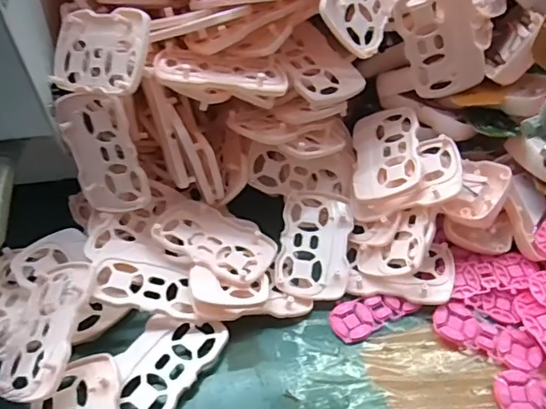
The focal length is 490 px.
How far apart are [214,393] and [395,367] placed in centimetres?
12.3

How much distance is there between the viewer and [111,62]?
328 mm

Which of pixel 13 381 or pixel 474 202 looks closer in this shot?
pixel 13 381

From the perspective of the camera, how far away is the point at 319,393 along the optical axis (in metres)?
0.32

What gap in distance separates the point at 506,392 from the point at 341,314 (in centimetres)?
12.1

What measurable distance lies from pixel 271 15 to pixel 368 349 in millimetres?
245

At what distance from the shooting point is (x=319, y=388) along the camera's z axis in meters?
0.32

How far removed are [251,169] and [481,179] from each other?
7.04 inches

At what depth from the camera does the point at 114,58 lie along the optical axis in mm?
326

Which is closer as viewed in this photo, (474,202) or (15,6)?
(15,6)

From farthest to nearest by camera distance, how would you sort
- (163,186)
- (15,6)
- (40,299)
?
(163,186) → (40,299) → (15,6)

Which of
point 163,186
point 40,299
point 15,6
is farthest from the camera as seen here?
point 163,186

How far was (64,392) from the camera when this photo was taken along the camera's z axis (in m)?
0.32

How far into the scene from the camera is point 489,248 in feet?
1.25

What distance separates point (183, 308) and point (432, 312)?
182 millimetres

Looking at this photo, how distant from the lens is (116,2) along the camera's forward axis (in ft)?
1.22

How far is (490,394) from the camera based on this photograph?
1.042 ft

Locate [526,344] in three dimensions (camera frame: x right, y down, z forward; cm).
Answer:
(18.0, 10.0, 33.8)

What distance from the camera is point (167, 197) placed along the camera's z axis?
1.341 ft

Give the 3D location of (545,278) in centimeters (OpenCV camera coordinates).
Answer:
(20.5, 5.6, 35.6)

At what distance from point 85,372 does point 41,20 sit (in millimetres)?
241

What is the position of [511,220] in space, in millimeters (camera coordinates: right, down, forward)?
(191, 13, 380)

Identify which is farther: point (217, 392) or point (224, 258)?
point (224, 258)
